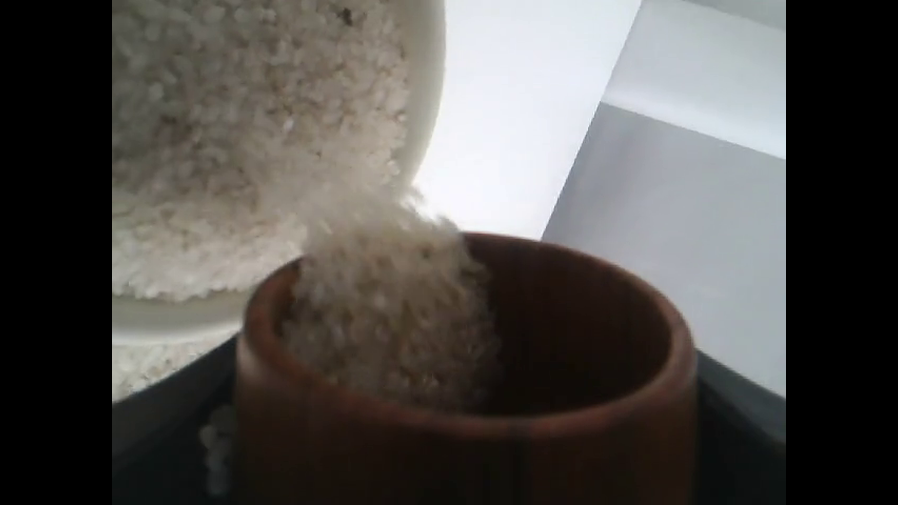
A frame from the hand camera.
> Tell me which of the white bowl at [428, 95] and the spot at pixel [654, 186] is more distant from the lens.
The spot at pixel [654, 186].
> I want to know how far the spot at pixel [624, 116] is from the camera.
Approx. 17.0 inches.
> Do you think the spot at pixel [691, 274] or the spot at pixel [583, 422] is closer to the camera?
The spot at pixel [583, 422].
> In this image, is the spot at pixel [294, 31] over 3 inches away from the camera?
Yes.
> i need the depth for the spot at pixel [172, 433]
Approx. 2.8 inches.
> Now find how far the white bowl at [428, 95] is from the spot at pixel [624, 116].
Approx. 12.4 inches.
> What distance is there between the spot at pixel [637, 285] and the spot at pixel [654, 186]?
Approx. 13.6 inches.
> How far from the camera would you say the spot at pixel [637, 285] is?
Approx. 4.1 inches.
